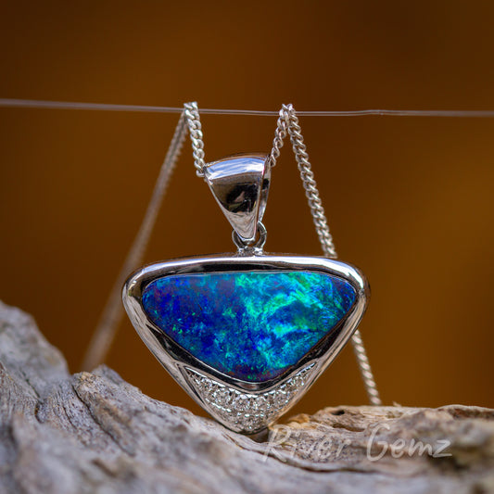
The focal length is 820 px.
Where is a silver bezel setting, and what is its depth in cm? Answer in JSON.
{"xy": [230, 384], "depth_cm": 7.4}
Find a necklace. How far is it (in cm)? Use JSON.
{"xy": [251, 298], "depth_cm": 7.2}
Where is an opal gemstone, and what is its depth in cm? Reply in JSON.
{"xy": [248, 317], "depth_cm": 7.2}
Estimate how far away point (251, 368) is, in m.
0.073
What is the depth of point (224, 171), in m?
0.073
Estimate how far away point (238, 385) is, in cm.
7.4
